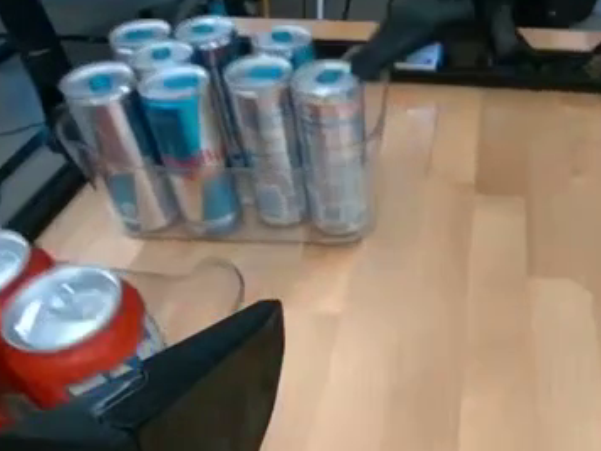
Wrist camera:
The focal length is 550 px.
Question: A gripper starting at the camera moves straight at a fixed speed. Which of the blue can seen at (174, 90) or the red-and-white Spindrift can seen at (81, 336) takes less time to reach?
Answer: The red-and-white Spindrift can.

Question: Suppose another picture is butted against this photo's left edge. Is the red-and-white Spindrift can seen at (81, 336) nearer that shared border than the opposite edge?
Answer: Yes.

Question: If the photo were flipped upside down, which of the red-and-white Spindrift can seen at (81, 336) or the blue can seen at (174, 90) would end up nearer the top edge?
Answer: The red-and-white Spindrift can.

